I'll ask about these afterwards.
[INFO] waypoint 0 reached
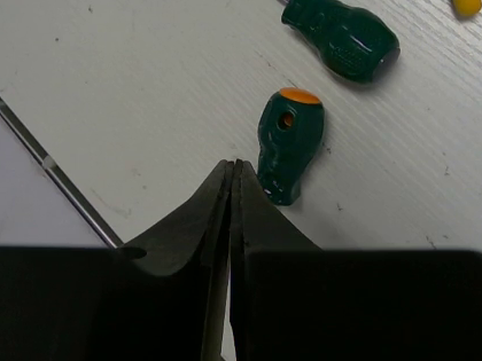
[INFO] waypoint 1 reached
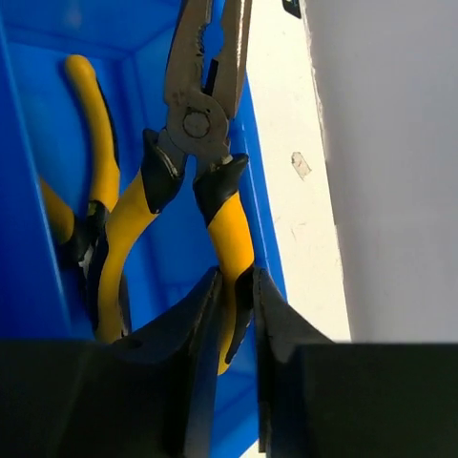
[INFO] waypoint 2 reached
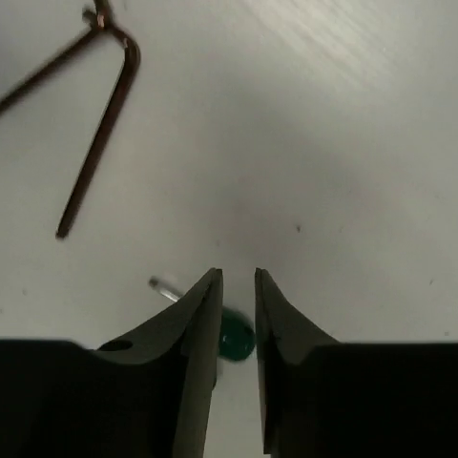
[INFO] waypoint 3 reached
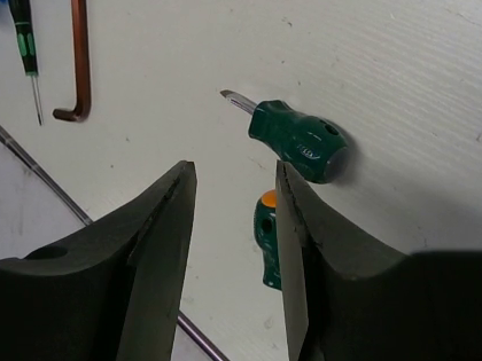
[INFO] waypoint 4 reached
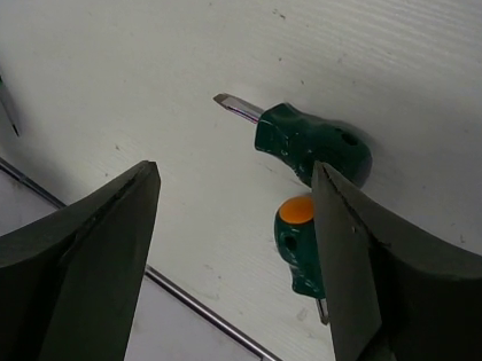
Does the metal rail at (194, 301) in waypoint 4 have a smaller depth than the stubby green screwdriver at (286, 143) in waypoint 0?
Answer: No
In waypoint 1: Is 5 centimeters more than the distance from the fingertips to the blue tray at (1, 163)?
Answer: No
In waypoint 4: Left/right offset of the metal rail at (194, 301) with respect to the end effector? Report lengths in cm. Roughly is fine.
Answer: 4 centimeters left
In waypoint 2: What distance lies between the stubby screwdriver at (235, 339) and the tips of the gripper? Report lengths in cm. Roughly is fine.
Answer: 15 centimeters
